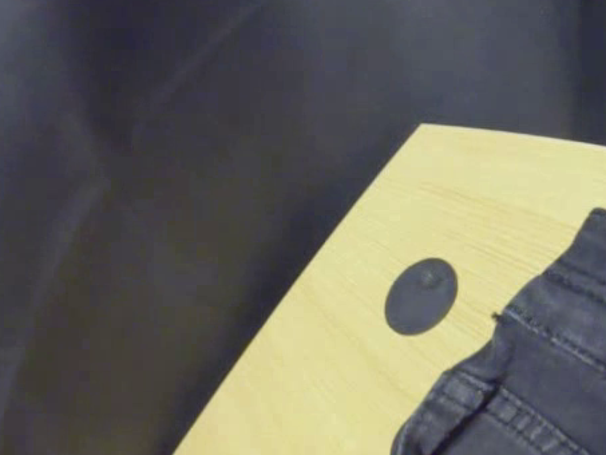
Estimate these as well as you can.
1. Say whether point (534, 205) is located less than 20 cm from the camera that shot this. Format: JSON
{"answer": false}
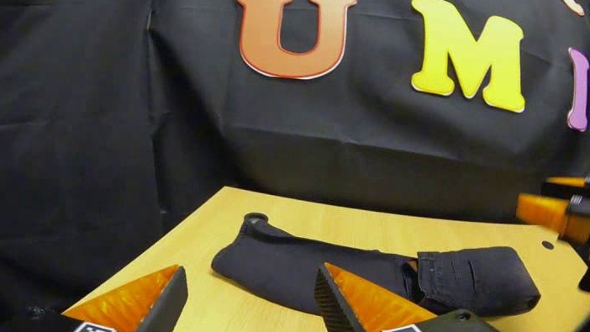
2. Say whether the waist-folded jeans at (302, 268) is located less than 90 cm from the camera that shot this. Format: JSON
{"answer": true}
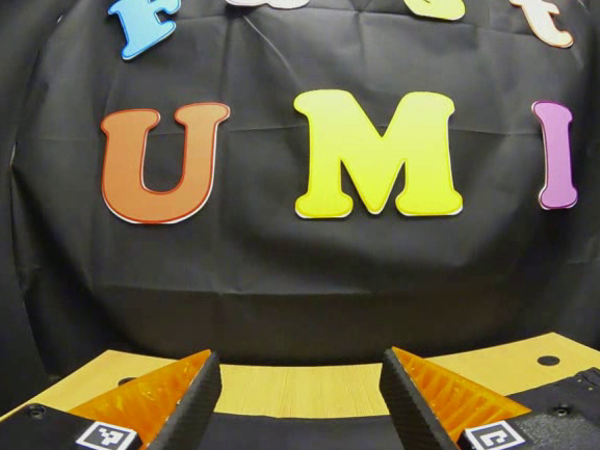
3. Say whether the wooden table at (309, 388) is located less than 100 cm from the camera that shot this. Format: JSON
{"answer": true}
